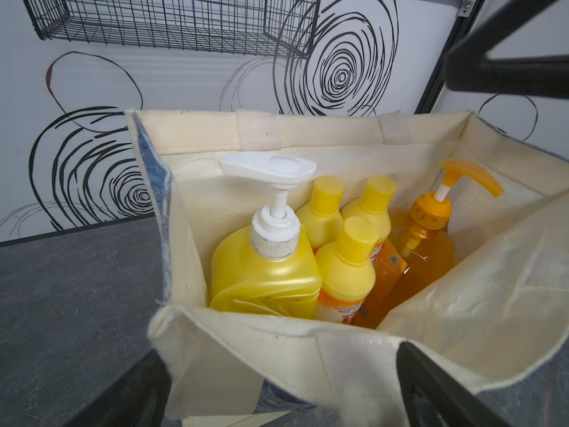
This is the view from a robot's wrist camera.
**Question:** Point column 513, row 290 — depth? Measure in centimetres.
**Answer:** about 15.9cm

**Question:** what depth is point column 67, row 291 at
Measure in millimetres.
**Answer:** about 360mm

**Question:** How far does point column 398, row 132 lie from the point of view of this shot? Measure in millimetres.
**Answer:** about 271mm

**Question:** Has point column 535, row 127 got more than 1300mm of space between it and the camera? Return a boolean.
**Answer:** false

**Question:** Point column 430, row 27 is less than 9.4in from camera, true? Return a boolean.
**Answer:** false

